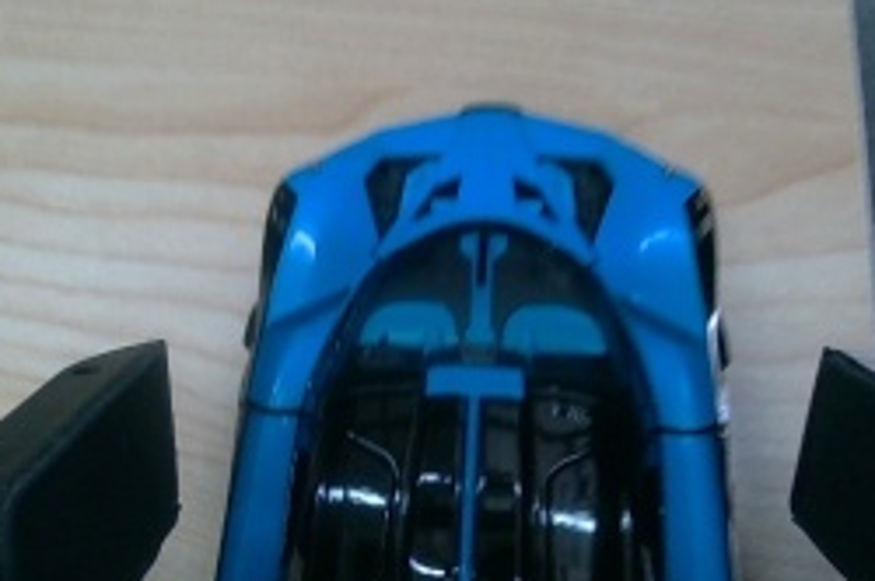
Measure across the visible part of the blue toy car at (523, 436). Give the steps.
Physical size ≈ 5.3 cm
Edge pixels: (238, 435), (721, 438)
Size in pixels = sqrt((721 - 238)^2 + (438 - 435)^2) = 483 px
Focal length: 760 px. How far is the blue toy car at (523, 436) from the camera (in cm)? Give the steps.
Depth = focal length * physical size / size in pixels = 760 * 5.3 / 483 = 8.3 cm
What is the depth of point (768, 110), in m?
0.147
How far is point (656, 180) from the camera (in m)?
0.094
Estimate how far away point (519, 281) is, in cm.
9.1
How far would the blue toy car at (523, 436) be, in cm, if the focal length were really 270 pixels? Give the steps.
Depth = focal length * physical size / size in pixels = 270 * 5.3 / 483 = 3.0 cm
